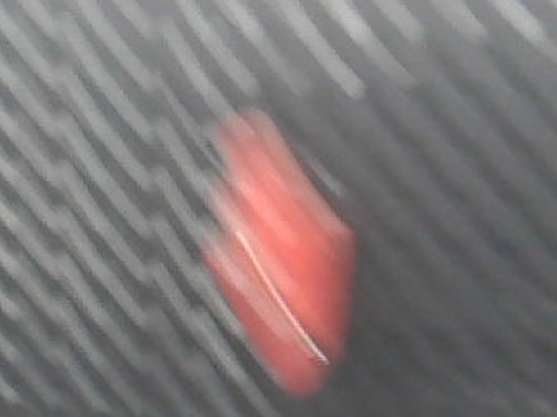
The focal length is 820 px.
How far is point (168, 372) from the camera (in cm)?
29.6
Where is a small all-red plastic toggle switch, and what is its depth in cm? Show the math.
Position in the image: (283, 253)
Edge pixels: (218, 140), (339, 355)
Span in pixels = √((339 − 218)² + (355 − 140)²) = 247 px
Physical span ≈ 8.4 cm
Depth = focal length × physical span ÷ span in pixels = 820 × 8.4 ÷ 247 = 27.9 cm
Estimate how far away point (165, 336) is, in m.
0.29
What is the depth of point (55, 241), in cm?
29.4
